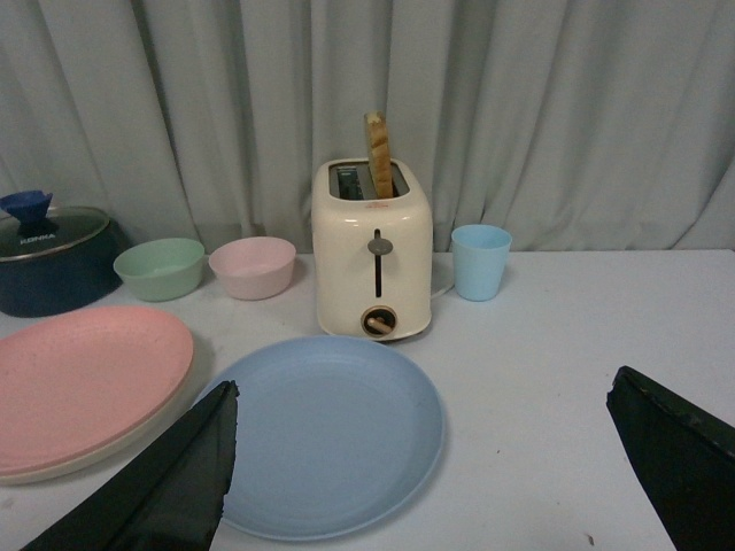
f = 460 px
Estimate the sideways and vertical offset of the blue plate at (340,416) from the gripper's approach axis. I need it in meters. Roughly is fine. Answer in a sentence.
To center the blue plate at (340,416) on the tool axis, the gripper moves 0.03 meters to the left and 0.26 meters down.
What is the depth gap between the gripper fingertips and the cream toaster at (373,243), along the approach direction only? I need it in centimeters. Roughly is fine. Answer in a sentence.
Ignoring sideways offset, the cream toaster at (373,243) is ahead of the fingertips along the tool axis by 34 centimeters.
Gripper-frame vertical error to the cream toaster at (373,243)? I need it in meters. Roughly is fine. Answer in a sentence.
In the end effector's frame, the vertical correction needed to align with the cream toaster at (373,243) is 0.13 meters down.
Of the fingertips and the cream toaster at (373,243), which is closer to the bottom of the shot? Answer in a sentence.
The fingertips are nearer the bottom of the shot than the cream toaster at (373,243).
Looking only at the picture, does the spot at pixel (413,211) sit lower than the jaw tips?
No.
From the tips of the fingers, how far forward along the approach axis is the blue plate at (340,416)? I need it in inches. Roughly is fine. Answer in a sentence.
Along the gripper's pointing direction, the blue plate at (340,416) lies ahead of the fingertips by 9 inches.
